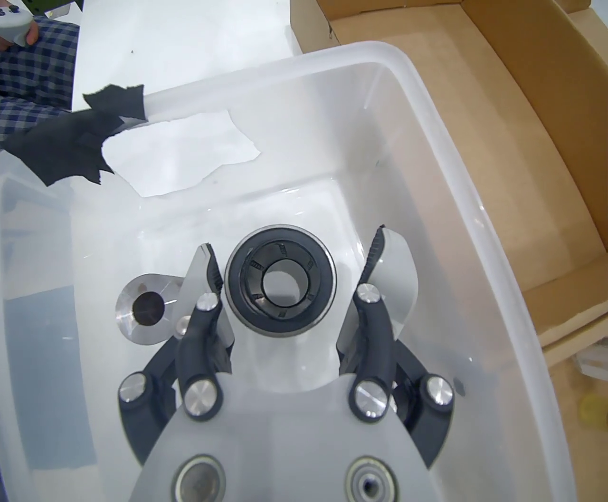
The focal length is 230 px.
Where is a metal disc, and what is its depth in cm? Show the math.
Pixel: (143, 309)
Edge pixels: (141, 344), (152, 273)
Size in the image = √((152 - 141)² + (344 - 273)²) = 72 px
True size ≈ 3.7 cm
Depth = focal length · true size / size in the image = 230 · 3.7 / 72 = 11.8 cm
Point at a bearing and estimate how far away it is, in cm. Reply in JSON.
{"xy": [281, 286], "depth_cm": 16.9}
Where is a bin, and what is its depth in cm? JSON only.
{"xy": [427, 142], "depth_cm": 8.8}
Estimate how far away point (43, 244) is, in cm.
17.8
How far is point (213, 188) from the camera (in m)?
0.164
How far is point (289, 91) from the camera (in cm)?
10.1
